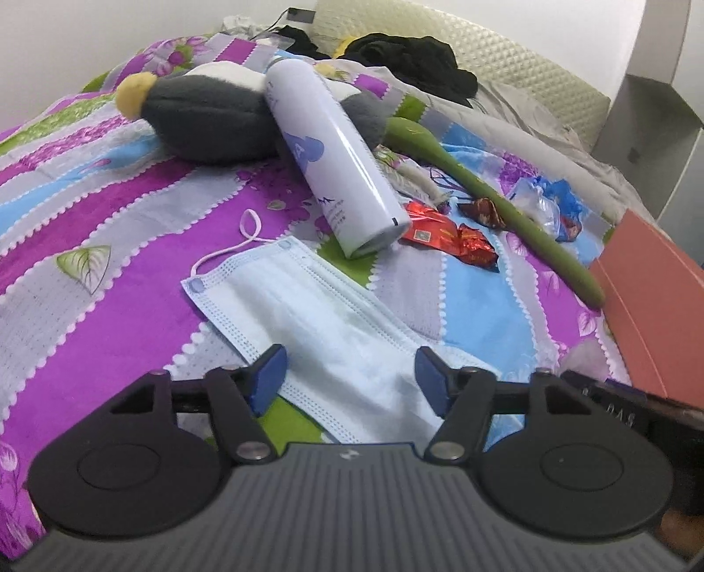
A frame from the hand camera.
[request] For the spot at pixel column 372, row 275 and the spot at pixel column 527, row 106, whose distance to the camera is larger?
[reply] spot at pixel column 527, row 106
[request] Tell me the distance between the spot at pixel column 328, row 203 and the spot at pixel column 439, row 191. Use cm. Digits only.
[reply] 19.7
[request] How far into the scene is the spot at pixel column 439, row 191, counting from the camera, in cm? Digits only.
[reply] 40.2
